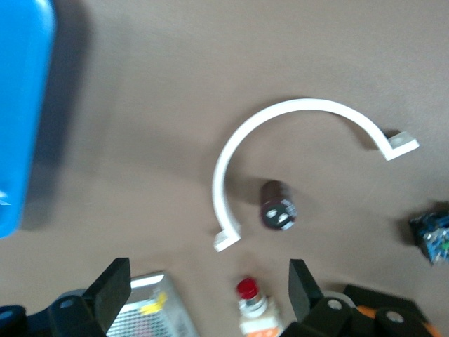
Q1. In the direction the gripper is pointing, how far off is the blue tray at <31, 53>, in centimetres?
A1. Close to 6.3 cm.

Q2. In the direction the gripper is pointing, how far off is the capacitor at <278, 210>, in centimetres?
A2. Close to 5.7 cm.

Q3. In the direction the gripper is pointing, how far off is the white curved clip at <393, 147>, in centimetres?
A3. Close to 5.9 cm.

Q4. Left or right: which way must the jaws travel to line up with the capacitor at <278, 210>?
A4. The capacitor at <278, 210>? right.

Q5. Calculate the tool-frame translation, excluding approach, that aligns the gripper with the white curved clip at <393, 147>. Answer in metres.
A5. Go 0.144 m to the right and 0.077 m up.

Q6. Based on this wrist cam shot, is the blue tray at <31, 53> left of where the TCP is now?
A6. Yes.

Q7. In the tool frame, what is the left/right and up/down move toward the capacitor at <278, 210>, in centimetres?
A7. To center the capacitor at <278, 210> on the tool axis, the gripper moves 5.2 cm to the right and 2.6 cm up.

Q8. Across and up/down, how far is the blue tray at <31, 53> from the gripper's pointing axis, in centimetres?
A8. The sideways and vertical offset from the gripper's axis to the blue tray at <31, 53> is 14.5 cm to the left and 15.1 cm up.

